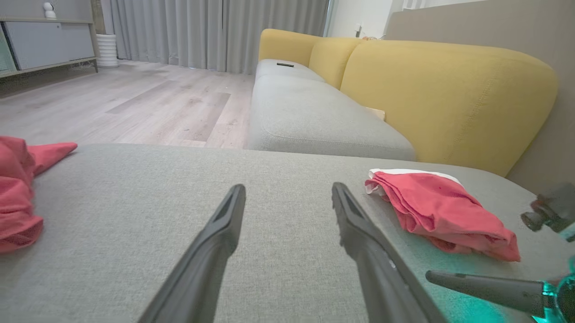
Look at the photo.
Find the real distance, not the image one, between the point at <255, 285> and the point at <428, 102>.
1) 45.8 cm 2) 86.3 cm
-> 2
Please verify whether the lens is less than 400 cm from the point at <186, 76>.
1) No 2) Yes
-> 2
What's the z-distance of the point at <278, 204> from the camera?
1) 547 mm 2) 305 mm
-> 2
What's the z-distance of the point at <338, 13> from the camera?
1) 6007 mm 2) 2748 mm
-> 2
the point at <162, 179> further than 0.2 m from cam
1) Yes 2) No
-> 1
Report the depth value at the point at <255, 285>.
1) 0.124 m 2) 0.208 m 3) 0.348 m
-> 2
